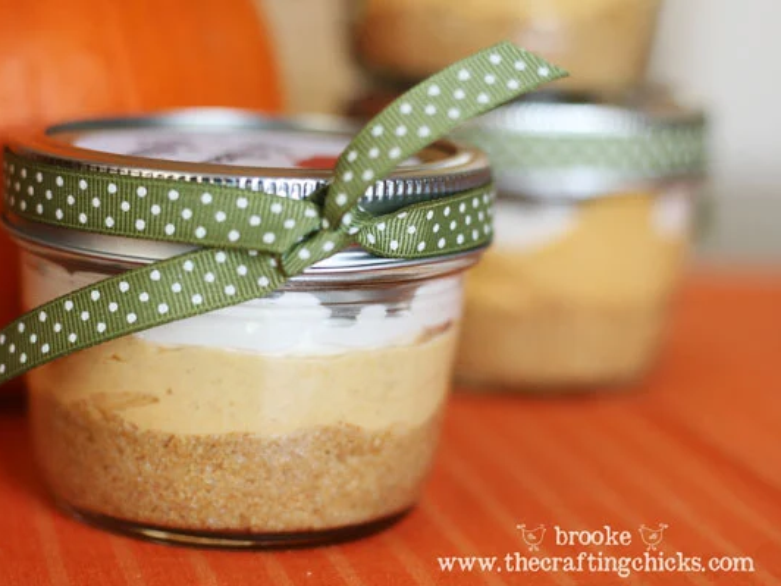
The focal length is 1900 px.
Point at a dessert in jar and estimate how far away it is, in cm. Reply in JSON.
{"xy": [247, 307], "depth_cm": 28.2}
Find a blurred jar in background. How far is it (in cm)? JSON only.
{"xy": [580, 241], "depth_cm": 37.8}
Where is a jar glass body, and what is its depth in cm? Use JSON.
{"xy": [247, 409], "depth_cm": 28.7}
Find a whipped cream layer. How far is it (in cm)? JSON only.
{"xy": [278, 316], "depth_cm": 28.3}
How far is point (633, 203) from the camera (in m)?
0.381
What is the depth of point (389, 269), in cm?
28.6
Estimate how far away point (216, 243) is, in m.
0.275
